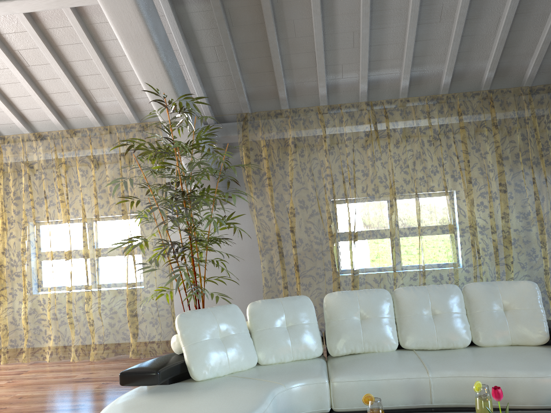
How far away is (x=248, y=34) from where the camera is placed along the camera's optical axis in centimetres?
480

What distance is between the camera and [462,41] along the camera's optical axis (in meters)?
4.90

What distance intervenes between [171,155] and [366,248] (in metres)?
7.08

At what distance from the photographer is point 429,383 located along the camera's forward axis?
9.64 feet

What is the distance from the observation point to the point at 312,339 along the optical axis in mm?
3440

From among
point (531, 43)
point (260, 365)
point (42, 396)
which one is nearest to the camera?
point (260, 365)

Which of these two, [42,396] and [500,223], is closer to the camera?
[42,396]

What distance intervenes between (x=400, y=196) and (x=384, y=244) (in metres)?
1.13

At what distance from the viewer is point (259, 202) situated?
1217 centimetres

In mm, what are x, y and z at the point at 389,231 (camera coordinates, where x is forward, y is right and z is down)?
(11053, 2458, 544)

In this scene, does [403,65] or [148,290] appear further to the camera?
[148,290]

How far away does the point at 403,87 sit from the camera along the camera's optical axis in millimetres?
5351

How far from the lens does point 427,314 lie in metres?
3.44

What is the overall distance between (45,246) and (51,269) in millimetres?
706

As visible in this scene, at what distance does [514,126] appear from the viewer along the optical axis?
10561 millimetres

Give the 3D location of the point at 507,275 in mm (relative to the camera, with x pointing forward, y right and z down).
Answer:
(13537, 6160, 1823)

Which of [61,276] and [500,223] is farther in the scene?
[61,276]

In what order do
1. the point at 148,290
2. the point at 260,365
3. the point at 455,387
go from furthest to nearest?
the point at 148,290 > the point at 260,365 > the point at 455,387

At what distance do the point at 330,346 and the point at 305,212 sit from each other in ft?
27.1

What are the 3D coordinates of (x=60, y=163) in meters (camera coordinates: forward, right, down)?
(13.89, -5.78, -1.14)

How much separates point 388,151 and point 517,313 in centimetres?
776

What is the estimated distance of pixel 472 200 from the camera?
46.4ft

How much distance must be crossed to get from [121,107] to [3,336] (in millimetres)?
18284
